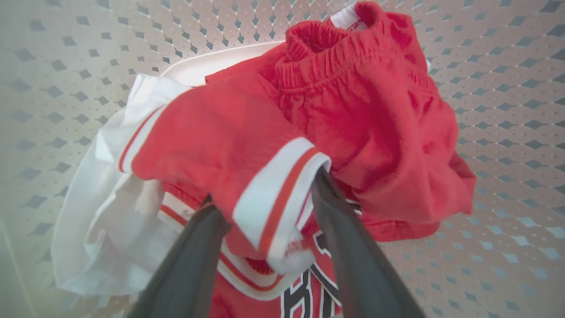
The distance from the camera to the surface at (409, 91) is 9 centimeters.
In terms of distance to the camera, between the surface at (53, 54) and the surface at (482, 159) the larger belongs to the surface at (482, 159).
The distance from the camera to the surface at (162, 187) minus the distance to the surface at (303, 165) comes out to 5 centimeters.
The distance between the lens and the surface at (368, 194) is 9 centimeters.
